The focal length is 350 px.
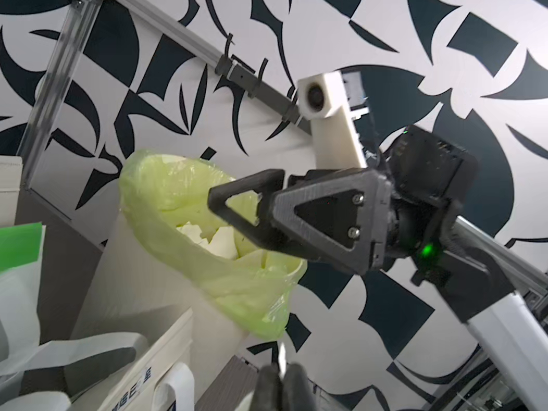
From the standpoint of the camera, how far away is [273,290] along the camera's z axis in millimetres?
429

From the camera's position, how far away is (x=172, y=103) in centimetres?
72.4

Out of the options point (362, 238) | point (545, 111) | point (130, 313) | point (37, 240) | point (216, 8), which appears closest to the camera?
point (362, 238)

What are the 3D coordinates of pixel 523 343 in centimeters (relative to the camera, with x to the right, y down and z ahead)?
(22.6, 11.6, 32.1)

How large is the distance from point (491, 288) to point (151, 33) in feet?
2.340

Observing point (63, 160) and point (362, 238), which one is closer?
point (362, 238)

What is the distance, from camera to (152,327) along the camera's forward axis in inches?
16.19

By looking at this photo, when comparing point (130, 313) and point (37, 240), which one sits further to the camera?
point (130, 313)

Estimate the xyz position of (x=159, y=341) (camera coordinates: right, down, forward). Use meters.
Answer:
(-0.099, 0.109, 0.308)

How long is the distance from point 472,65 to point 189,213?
540mm

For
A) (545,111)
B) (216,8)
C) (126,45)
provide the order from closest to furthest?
1. (545,111)
2. (216,8)
3. (126,45)

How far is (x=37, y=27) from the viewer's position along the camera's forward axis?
661 mm

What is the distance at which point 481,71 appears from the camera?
1.919 ft

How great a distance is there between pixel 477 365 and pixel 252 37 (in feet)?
2.380

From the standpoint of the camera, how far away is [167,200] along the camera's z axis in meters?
0.556

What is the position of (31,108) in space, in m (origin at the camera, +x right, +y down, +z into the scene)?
(-0.529, -0.200, 0.757)

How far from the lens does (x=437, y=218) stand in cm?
31.8

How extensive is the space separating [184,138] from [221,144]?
0.083 meters

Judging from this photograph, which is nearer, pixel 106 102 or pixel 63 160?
pixel 106 102

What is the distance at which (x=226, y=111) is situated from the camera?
0.703 metres

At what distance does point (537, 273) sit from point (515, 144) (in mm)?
217

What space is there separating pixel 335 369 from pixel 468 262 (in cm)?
53.6

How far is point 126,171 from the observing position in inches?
16.97
